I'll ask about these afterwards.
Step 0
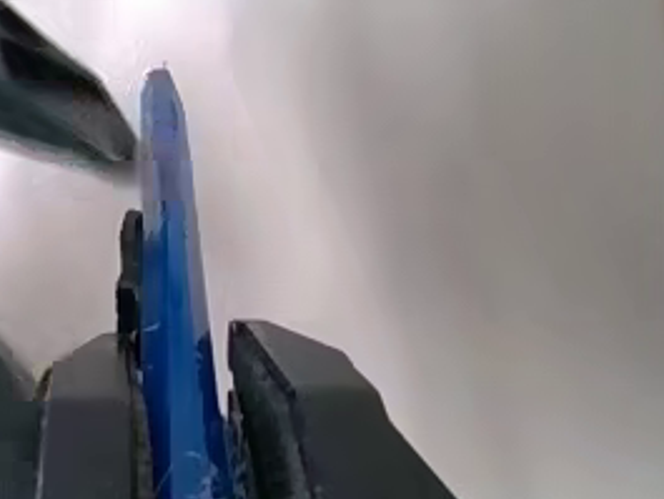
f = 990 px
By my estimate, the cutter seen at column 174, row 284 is 9.3 centimetres from the camera.
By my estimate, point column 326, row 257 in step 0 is 18.7 centimetres from the camera.
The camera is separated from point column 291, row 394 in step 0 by 7.6 centimetres.
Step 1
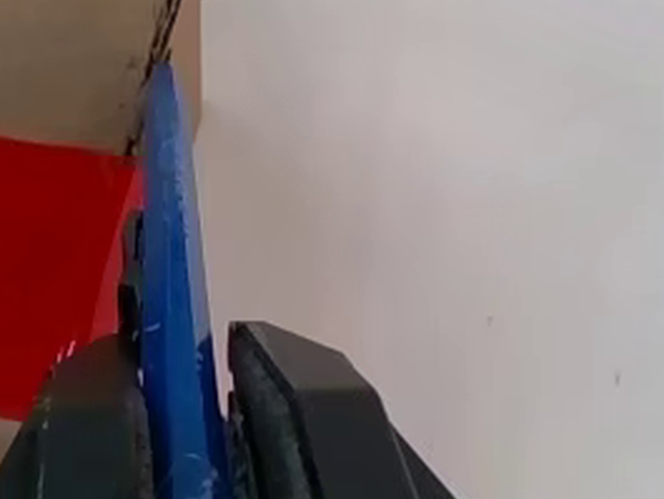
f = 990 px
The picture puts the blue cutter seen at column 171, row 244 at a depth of 9.9 centimetres.
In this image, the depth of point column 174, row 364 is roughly 8.0 centimetres.
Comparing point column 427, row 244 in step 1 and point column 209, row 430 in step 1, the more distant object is point column 427, row 244 in step 1.
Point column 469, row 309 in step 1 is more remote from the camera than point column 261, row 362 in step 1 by 13.2 centimetres.
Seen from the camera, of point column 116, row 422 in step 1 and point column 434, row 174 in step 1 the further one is point column 434, row 174 in step 1.
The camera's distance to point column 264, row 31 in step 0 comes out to 21.4 centimetres.
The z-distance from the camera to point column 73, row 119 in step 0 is 12.8 centimetres.
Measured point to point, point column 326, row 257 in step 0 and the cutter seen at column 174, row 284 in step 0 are 9.6 centimetres apart.
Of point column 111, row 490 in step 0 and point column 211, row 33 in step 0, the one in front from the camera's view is point column 111, row 490 in step 0.
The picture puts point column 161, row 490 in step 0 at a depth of 6.9 centimetres.
